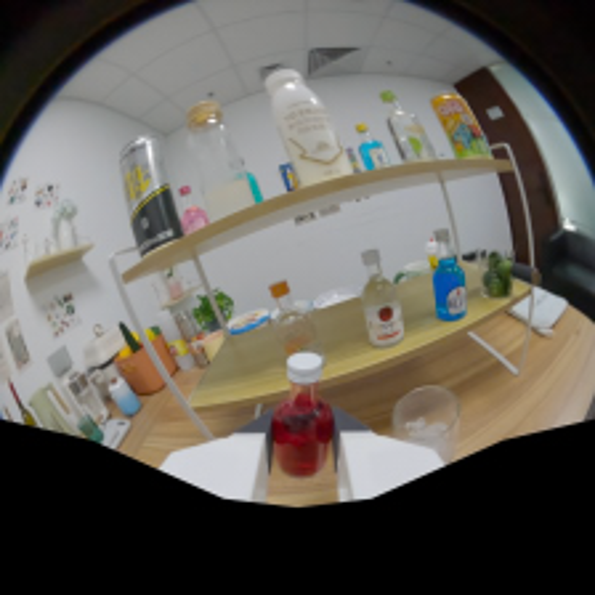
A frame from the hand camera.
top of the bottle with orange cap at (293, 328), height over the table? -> The top of the bottle with orange cap at (293, 328) is 25.0 cm above the table.
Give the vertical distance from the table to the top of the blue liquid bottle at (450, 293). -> Measured up from the table, the highest point of the blue liquid bottle at (450, 293) is at 23.7 cm.
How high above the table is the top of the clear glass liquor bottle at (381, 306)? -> The top of the clear glass liquor bottle at (381, 306) is 25.1 cm above the table.
